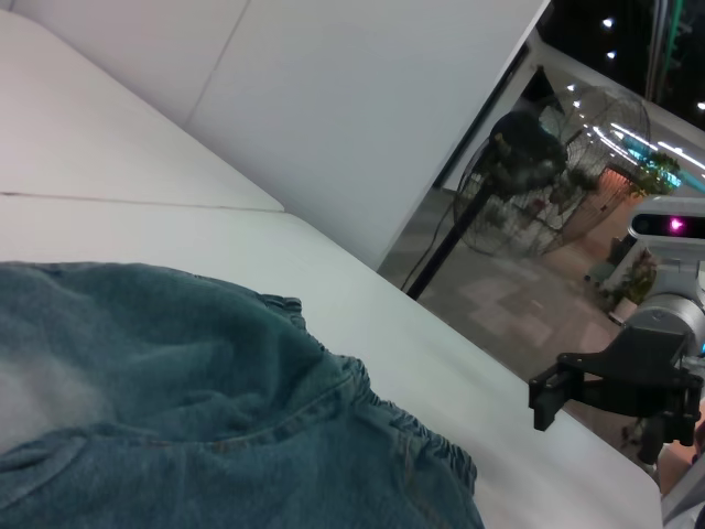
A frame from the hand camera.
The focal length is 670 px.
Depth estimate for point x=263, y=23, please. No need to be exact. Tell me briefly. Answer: Looks like 985 mm.
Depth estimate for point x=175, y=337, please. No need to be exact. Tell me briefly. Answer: Looks like 432 mm.
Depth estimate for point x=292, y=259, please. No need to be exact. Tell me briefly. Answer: Looks like 769 mm.
